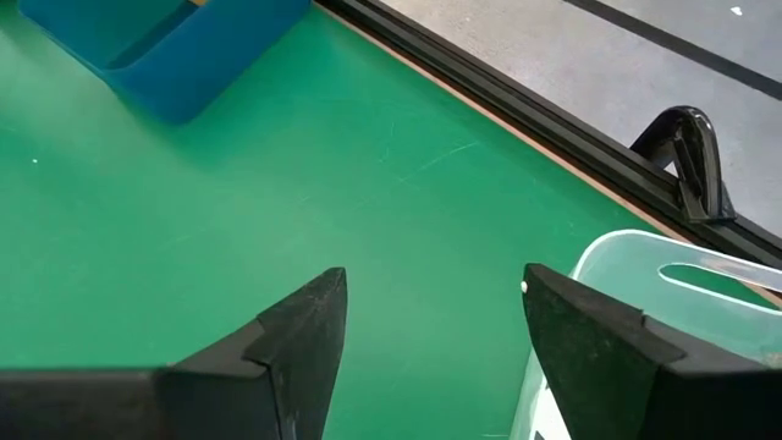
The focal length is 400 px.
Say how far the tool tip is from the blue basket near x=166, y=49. ~25.7 cm
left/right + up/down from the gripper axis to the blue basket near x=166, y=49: left: 16.0 cm; up: 6.8 cm
